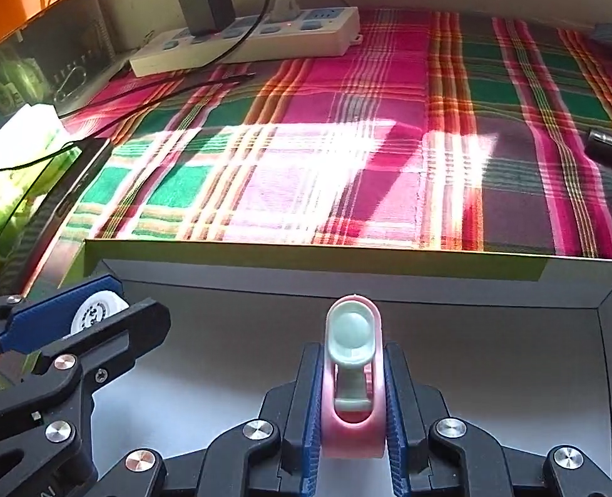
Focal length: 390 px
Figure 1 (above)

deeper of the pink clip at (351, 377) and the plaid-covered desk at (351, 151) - the plaid-covered desk
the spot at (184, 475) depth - 7.0 centimeters
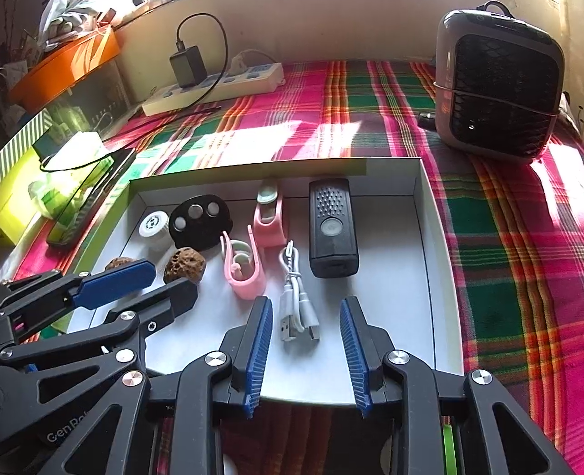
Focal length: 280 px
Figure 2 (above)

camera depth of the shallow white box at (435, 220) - 13.8 centimeters
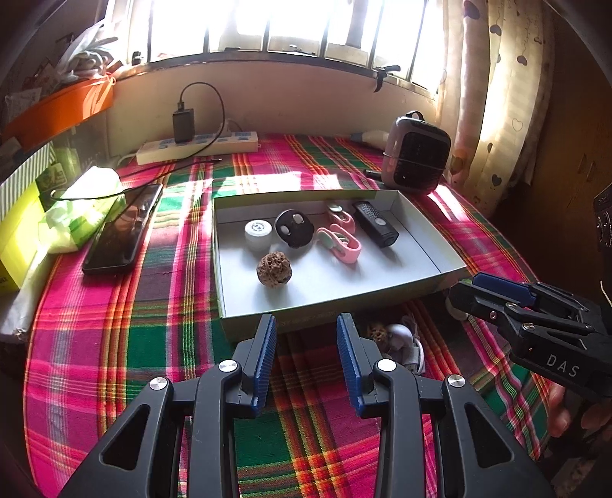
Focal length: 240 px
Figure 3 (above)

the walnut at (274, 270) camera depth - 18.5 centimeters
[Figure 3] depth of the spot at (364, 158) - 48.8 centimeters
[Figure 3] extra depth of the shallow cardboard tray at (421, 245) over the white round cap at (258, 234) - 5.5 centimeters
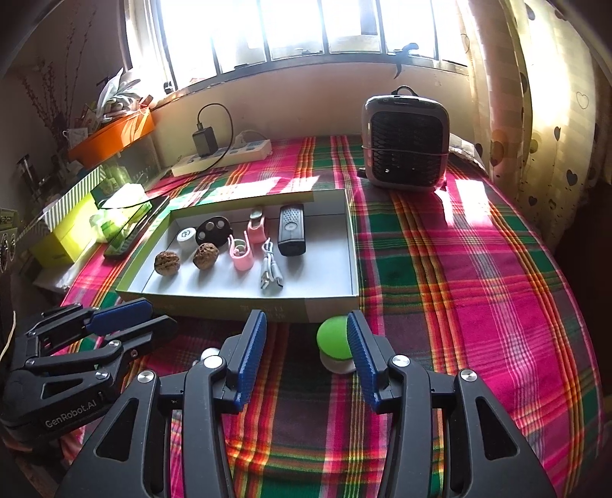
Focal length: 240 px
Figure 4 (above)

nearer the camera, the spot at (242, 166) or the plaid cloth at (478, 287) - the plaid cloth at (478, 287)
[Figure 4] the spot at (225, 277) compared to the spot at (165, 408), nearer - the spot at (165, 408)
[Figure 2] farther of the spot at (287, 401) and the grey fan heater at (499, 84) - the grey fan heater at (499, 84)
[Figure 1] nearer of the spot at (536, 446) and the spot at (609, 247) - the spot at (536, 446)
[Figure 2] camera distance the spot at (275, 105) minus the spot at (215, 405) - 26.9 centimeters
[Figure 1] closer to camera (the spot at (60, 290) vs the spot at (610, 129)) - the spot at (60, 290)
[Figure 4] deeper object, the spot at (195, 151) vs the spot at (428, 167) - the spot at (195, 151)
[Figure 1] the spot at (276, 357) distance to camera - 15.1 centimeters
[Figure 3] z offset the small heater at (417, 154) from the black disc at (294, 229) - 9.2 centimeters
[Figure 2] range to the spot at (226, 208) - 19.8 centimeters
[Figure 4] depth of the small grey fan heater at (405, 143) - 25.3 centimeters
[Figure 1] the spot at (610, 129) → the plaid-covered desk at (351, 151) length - 18.9 centimeters
